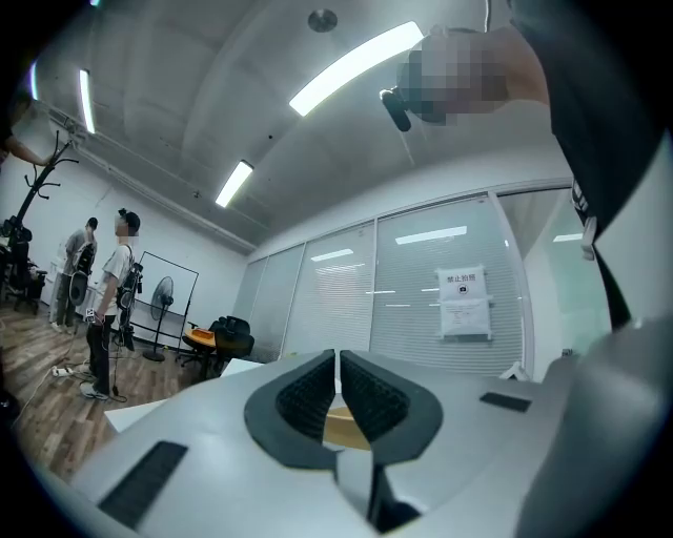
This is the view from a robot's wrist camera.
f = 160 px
(1) If I'm looking through this camera, how far away is the spot at pixel [379, 188]?
Solution: approx. 6.2 feet
(2) Q: distance between the spot at pixel [201, 322] and the spot at pixel [379, 188]?
Solution: approx. 14.8 feet
(3) please estimate depth for the spot at pixel [279, 185]
Solution: approx. 10.1 feet
(4) hey which is further back, the spot at pixel [313, 231] or the spot at pixel [201, 322]
Solution: the spot at pixel [201, 322]
(5) What's the range from the camera to the spot at pixel [212, 200]?
Solution: approx. 9.0 feet
